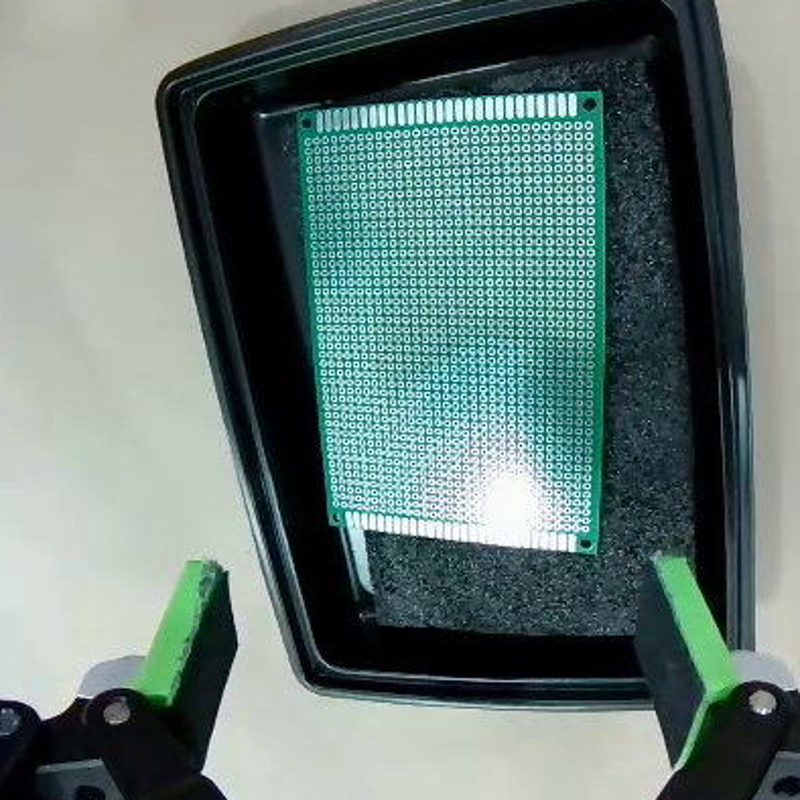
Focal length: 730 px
From the camera, how far is the black tray?
I'd estimate 184 mm.
Could you tell me the width of the green PCB?
Close to 80 mm.
